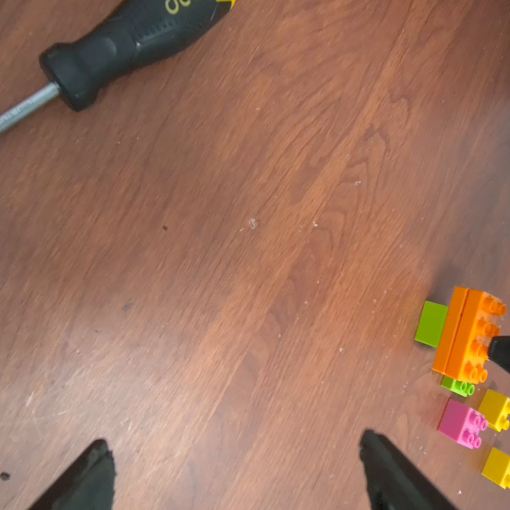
Input: Do I correct left or right to get aligned with the screwdriver at (134,30)? Tell me briefly.
Output: Easy: left.
Input: Using the camera on the wrist, should the hand be nudged up or down to point right at the screwdriver at (134,30)? Answer in a sentence.
Output: That's a move up.
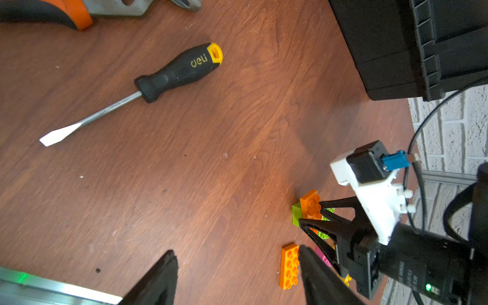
Input: Do I correct left or right to get aligned with the screwdriver at (179,71)? Tell me briefly.
Output: Easy: left.
Input: Using the camera on the wrist, should the hand be nudged up or down to point right at the screwdriver at (179,71)? Answer in a sentence.
Output: That's a move up.
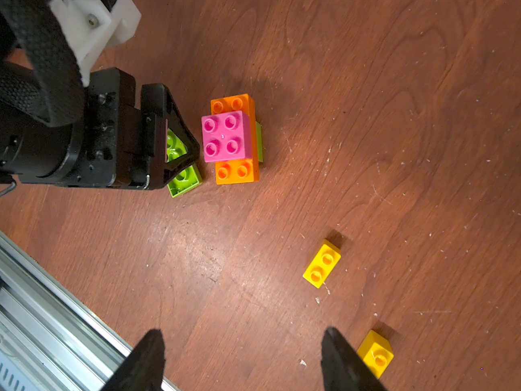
Input: Do I correct left or right to get aligned with the pink block at (232,138)? Tell me briefly.
Output: Easy: left.
Input: Using the camera on the wrist, should the hand be nudged up or down to point right at the pink block at (232,138)? Answer in a sentence.
Output: That's a move up.
